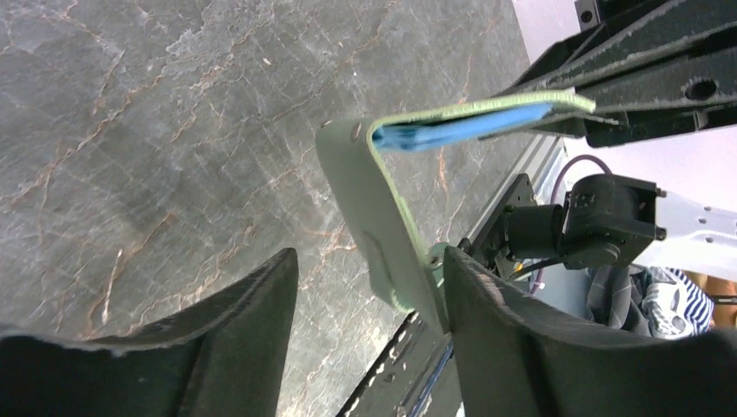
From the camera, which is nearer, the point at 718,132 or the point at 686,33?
the point at 686,33

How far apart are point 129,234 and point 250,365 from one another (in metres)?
0.130

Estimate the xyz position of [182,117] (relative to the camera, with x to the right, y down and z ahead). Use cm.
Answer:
(-10.2, -4.9, 20.0)

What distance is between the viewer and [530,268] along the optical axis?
0.446 metres

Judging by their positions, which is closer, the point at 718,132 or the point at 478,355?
the point at 478,355

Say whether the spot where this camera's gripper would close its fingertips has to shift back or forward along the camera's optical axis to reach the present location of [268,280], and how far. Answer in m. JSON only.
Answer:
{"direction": "back", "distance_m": 0.043}

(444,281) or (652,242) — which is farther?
(652,242)

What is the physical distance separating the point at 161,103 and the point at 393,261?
149 millimetres

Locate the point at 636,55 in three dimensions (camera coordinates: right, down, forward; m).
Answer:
(0.100, -0.059, 0.142)

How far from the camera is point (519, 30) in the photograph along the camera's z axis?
1.847ft

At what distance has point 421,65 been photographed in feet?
1.204

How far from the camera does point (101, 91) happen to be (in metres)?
0.174

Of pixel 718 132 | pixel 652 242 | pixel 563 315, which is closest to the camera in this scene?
pixel 563 315

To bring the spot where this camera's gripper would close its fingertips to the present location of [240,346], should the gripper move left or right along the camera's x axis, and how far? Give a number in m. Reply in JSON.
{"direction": "left", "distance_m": 0.027}

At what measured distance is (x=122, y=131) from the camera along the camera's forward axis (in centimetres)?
17.9

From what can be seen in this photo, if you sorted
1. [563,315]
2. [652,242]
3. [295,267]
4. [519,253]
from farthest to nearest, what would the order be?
[519,253] > [652,242] > [295,267] > [563,315]

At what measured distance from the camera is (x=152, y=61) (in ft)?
0.626

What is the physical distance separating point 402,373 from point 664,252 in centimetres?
26.2

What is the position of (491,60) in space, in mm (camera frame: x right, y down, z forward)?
(151, -193, 483)

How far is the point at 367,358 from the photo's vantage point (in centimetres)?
28.2

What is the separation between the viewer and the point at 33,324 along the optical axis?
0.151 meters

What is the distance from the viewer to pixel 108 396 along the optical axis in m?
0.046

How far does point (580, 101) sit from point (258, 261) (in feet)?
0.602

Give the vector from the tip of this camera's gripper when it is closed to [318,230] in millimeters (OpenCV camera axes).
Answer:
(-37, -4, 110)

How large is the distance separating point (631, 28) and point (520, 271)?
0.357m

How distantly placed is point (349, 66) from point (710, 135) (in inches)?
22.35

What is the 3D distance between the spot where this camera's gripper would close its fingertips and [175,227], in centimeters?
11.0
